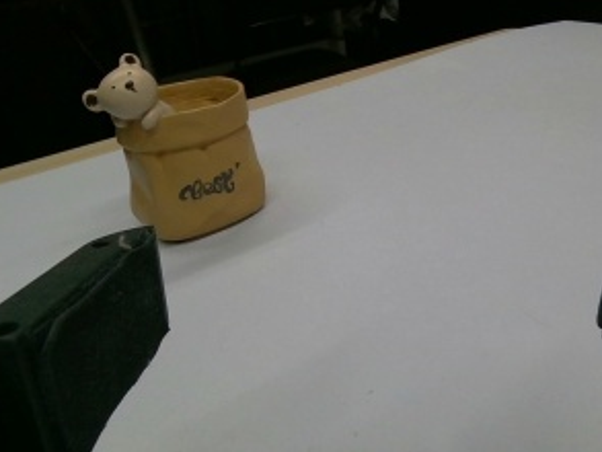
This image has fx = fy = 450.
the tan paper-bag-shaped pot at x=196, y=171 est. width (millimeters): 72
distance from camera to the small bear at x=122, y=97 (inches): 8.5
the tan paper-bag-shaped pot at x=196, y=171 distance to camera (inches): 9.9
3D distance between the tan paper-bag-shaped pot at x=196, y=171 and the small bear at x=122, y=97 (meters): 0.052
